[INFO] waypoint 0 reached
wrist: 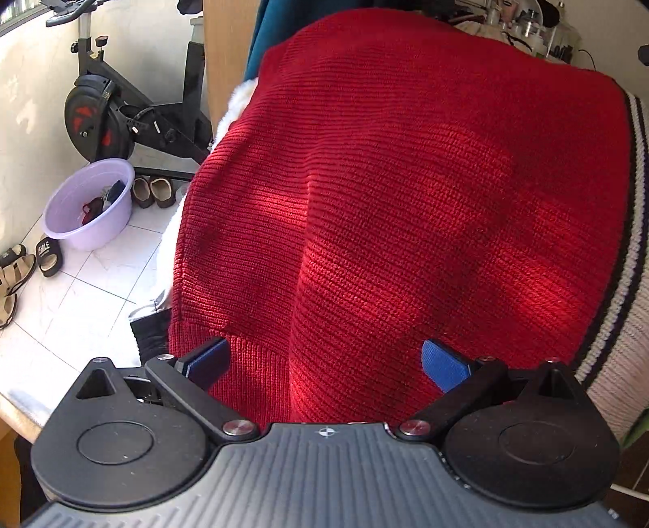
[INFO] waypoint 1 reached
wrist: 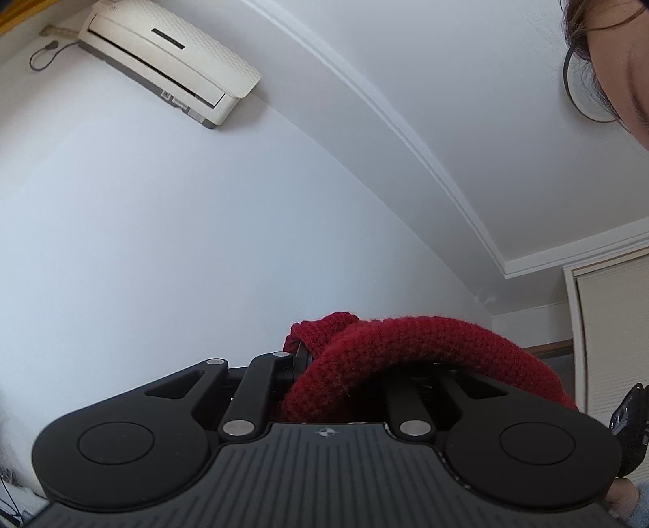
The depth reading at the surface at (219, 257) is 82.8 cm.
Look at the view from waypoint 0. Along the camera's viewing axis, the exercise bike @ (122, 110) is 80.2 cm out.
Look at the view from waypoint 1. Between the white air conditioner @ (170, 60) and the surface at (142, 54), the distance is 11.2 cm.
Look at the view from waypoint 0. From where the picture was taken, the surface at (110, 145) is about 97.1 cm away.
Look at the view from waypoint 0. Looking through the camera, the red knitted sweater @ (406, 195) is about 14.7 cm away.
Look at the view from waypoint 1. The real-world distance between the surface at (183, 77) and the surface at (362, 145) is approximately 79.7 cm.
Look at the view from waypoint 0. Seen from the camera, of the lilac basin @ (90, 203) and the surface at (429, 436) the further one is the lilac basin @ (90, 203).
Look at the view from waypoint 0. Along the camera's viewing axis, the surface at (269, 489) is 4.0 cm out.
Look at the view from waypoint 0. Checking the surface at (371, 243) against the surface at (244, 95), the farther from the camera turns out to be the surface at (244, 95).
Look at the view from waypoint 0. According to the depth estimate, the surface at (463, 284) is 13.3 cm from the camera.
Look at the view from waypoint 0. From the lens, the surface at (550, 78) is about 13.7 cm away.
